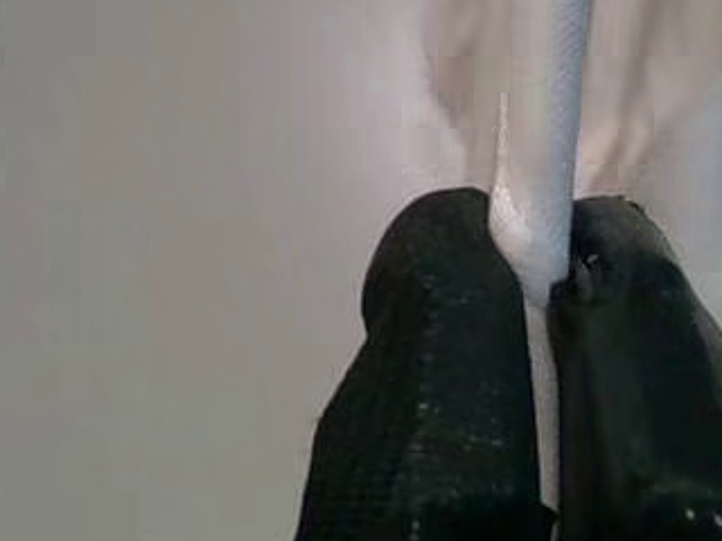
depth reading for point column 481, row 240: 8.0 cm
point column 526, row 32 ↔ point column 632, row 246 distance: 2.3 cm
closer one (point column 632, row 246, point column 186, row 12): point column 632, row 246
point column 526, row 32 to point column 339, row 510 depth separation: 2.1 cm
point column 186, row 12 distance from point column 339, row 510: 52.6 cm
